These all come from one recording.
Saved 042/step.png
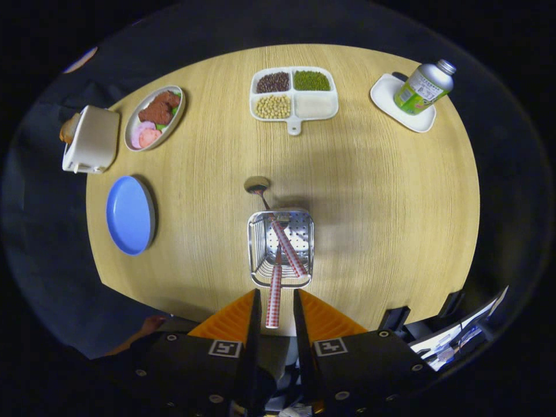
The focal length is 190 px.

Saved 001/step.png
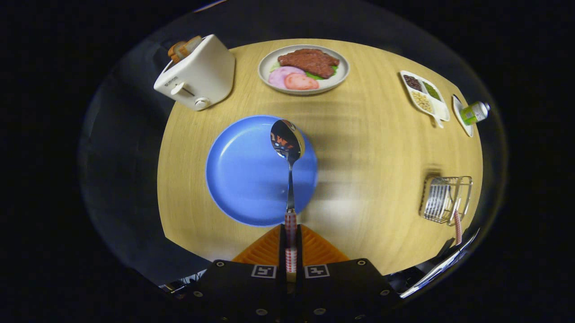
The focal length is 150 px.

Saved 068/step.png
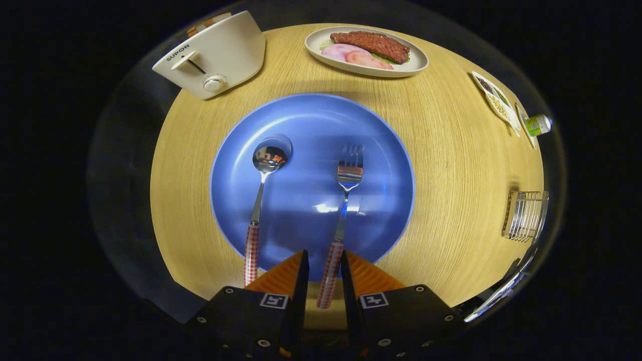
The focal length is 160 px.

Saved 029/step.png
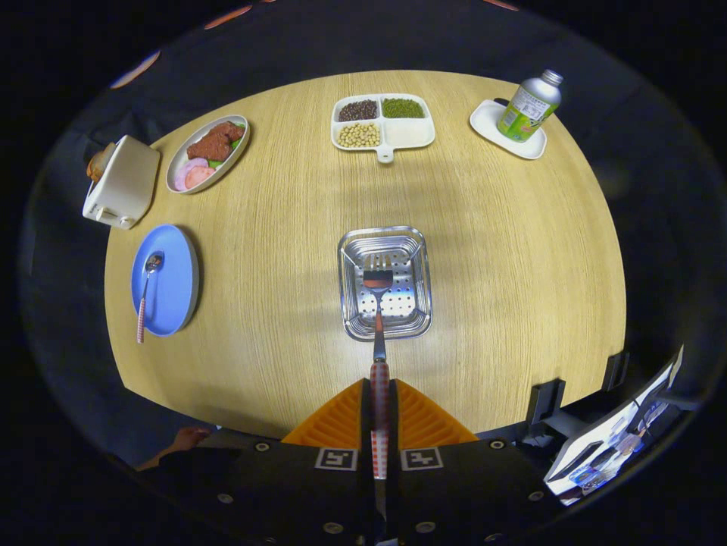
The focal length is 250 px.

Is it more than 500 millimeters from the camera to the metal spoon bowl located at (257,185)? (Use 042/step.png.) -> Nope.
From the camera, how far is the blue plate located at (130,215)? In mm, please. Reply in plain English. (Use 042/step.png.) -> The blue plate located at (130,215) sits 364 millimeters from the camera.
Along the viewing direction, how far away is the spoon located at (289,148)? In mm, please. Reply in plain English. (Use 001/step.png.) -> From where the picture was taken, the spoon located at (289,148) is about 167 millimeters away.
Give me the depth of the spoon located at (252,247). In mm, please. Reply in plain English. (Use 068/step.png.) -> The spoon located at (252,247) sits 132 millimeters from the camera.
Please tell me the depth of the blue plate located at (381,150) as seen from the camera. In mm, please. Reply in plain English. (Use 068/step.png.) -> From where the picture was taken, the blue plate located at (381,150) is about 160 millimeters away.
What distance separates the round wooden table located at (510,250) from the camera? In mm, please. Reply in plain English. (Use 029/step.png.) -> The round wooden table located at (510,250) appears at a camera distance of 279 millimeters.
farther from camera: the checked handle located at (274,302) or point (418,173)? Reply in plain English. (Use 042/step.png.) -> Between the checked handle located at (274,302) and point (418,173), the one lying at greater depth is point (418,173).
